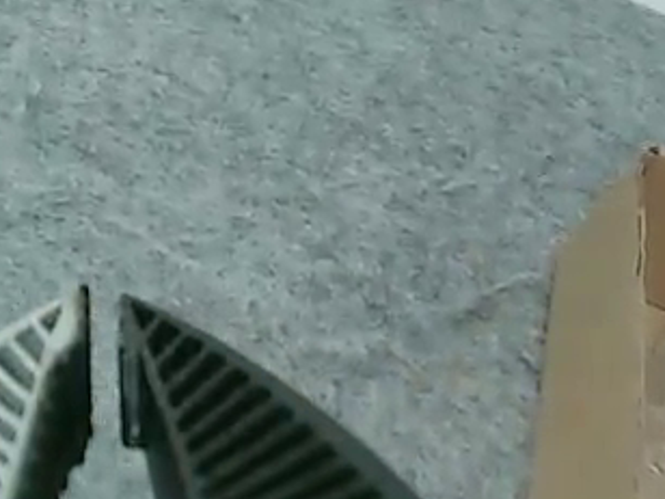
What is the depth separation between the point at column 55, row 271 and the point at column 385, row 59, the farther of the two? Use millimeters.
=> 97mm.
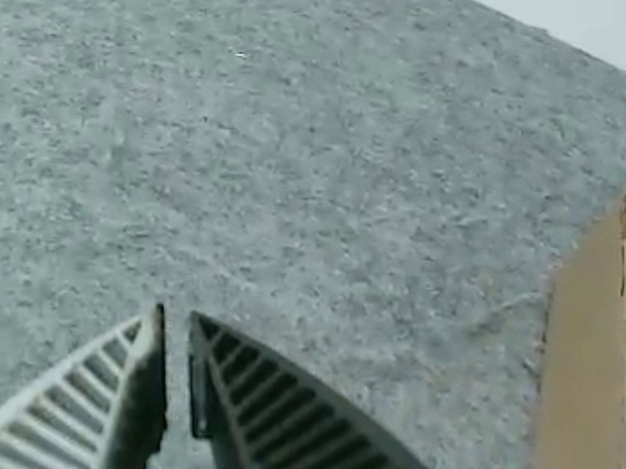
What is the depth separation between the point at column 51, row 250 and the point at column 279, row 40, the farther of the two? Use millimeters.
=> 80mm.
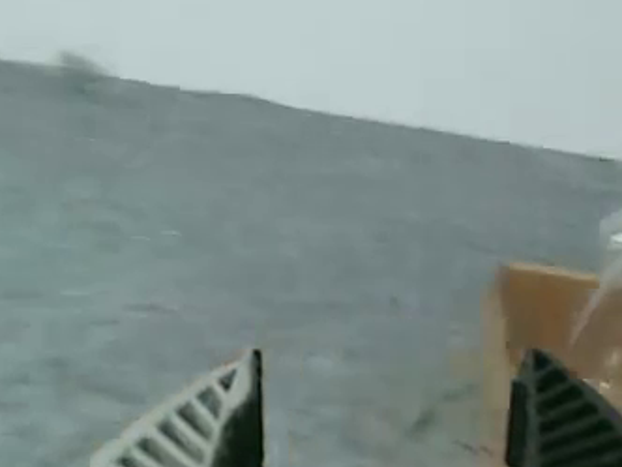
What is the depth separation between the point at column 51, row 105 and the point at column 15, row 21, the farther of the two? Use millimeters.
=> 89mm.
